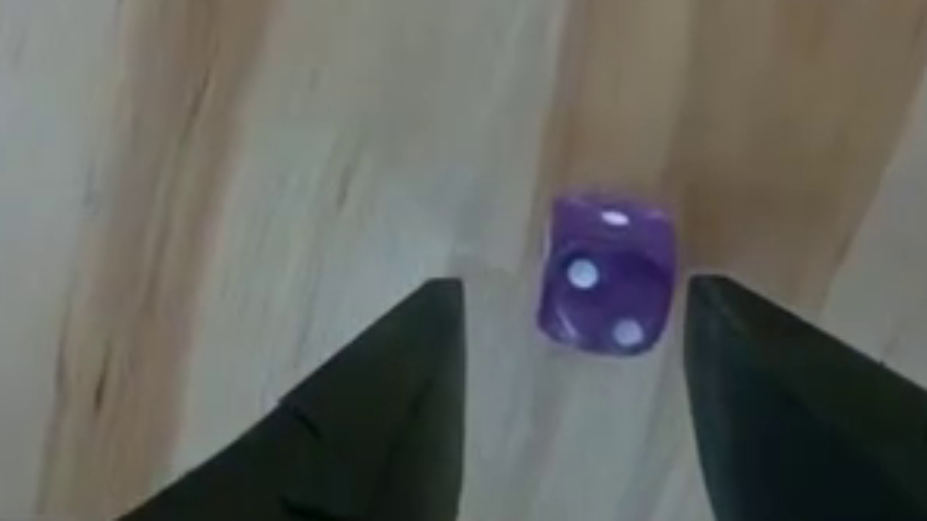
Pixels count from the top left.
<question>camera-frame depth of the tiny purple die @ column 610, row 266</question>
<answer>10.9 centimeters</answer>
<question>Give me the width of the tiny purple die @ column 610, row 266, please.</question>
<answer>1.4 centimeters</answer>
